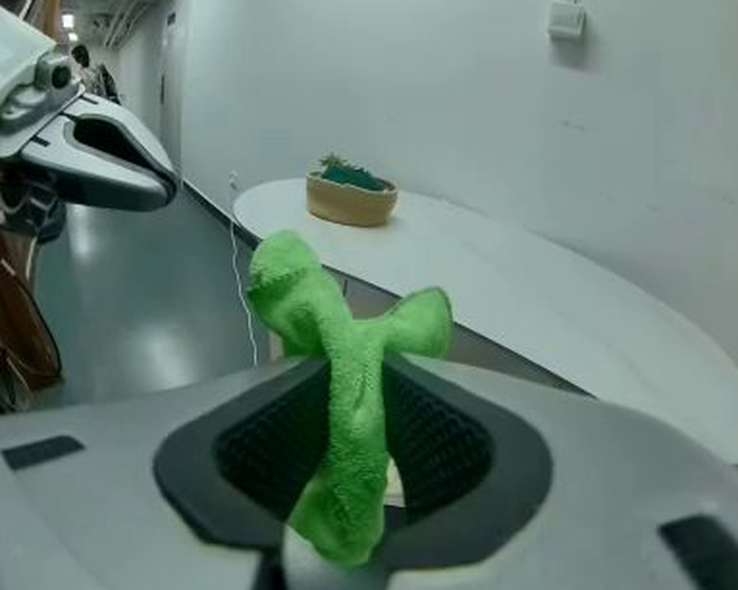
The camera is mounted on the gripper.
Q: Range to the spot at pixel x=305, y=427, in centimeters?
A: around 9.8 centimeters
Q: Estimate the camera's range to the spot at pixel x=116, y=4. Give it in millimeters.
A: around 1779 millimeters
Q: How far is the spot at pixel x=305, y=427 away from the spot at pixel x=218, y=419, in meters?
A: around 0.039 meters
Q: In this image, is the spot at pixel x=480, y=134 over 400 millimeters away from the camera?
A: yes
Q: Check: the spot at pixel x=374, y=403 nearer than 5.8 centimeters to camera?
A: no
